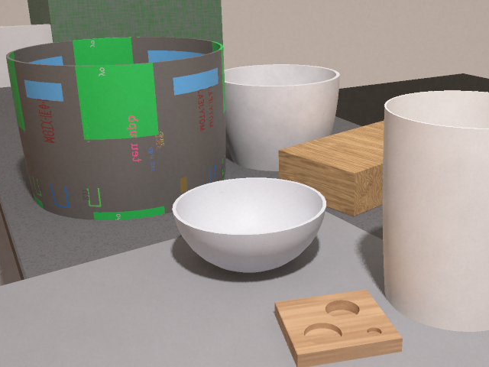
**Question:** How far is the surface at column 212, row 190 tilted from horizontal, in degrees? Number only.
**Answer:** 80

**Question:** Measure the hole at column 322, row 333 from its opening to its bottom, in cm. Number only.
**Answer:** 0.5

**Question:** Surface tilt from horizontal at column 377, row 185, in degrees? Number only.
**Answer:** 90

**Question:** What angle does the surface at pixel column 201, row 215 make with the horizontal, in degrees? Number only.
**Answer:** 61

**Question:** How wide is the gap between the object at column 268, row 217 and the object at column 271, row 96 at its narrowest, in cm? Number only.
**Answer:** 16.7

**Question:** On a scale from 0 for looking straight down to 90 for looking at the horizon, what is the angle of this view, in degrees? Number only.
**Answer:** 70

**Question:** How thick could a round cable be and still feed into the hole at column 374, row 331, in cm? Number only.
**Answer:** 1.0

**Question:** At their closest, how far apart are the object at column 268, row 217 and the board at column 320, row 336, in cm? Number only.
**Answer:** 4.5

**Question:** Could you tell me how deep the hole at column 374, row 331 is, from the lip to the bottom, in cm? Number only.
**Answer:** 0.3

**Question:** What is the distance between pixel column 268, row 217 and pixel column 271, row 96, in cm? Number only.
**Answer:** 20.0

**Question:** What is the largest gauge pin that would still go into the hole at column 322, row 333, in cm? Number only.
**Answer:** 2.7

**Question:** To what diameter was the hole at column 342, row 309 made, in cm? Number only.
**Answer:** 2.6

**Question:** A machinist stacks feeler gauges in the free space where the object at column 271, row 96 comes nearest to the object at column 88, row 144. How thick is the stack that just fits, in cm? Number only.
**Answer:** 0.7

